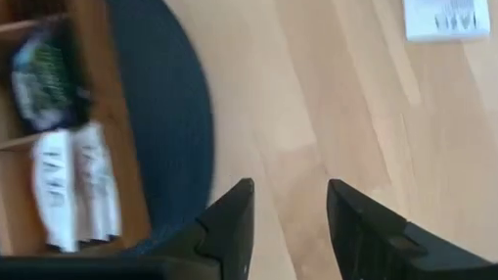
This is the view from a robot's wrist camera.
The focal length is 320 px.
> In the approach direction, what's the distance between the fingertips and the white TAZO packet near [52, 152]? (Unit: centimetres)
7.3 centimetres more.
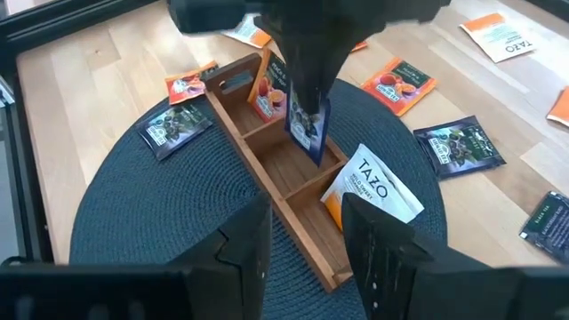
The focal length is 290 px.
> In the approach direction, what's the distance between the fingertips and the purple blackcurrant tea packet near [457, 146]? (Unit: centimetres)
21.1 centimetres more.
